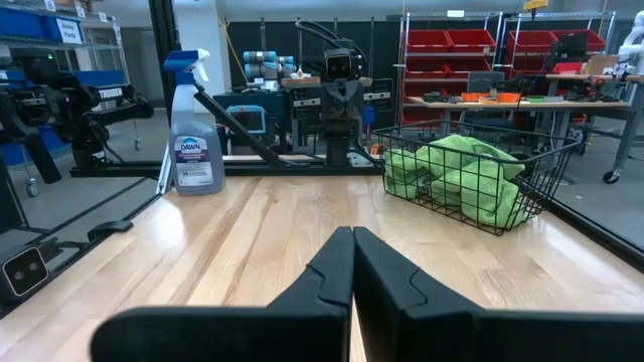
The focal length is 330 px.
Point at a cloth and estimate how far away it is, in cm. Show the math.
Location: (464, 179)
Edges: (388, 151), (521, 195)
Apparent span = √((521 - 388)² + (195 - 151)²) = 140 px
Physical span ≈ 22.7 cm
Depth = focal length · physical span / apparent span = 330 · 22.7 / 140 = 53.5 cm
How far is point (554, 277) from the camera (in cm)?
38.4
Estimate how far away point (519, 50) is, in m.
3.577
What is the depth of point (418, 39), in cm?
361.9
